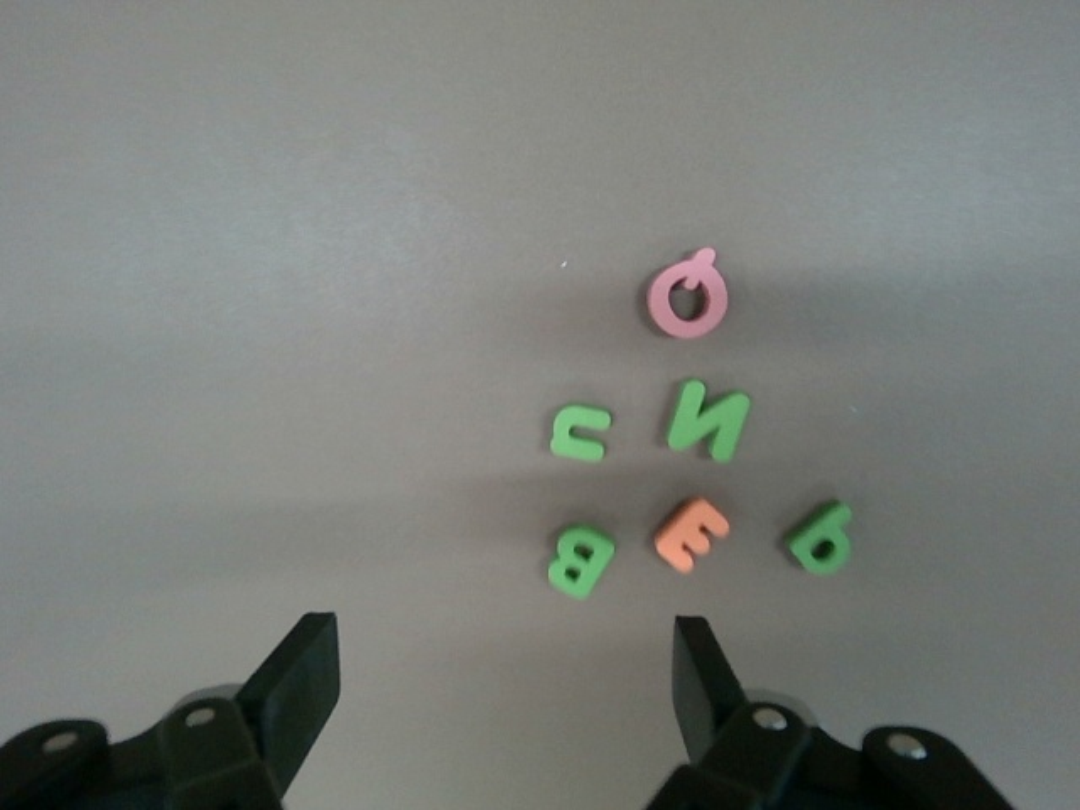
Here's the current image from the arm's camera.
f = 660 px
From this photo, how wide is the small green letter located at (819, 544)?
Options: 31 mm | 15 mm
31 mm
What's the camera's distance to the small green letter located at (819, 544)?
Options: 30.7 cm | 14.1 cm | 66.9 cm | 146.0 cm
30.7 cm
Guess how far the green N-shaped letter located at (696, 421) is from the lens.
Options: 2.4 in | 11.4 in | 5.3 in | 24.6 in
11.4 in
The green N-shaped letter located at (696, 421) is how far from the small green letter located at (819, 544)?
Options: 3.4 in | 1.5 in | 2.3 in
3.4 in
